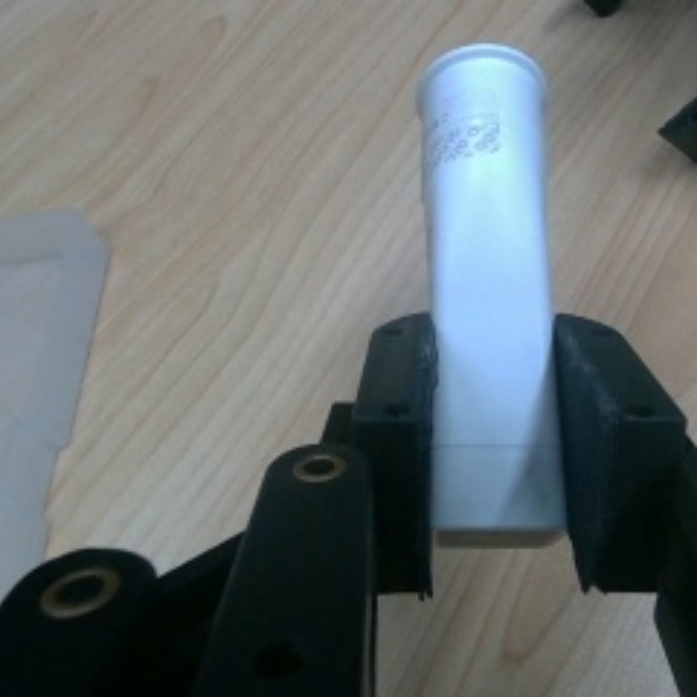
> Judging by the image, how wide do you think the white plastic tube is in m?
Approx. 0.019 metres
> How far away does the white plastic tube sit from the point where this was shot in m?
Approx. 0.091 metres
